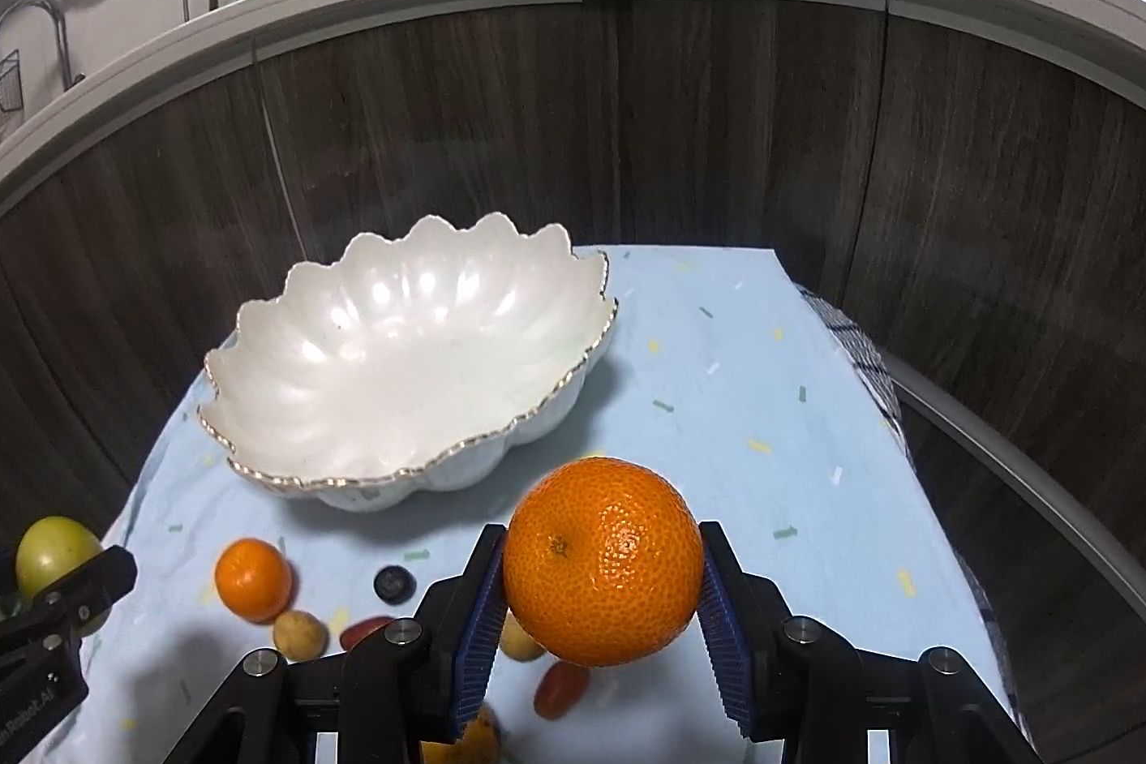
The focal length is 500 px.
Q1. Now find how far the small mandarin located at (603, 554) is from the pale blue cloth located at (721, 385).
A1. approximately 25.1 cm

Q2. Would a ruler show the small mandarin located at (603, 554) as wider than 9.2 cm?
A2. no

Q3. What's the distance from my viewpoint to the small mandarin located at (603, 554)?
A3. approximately 9.2 cm

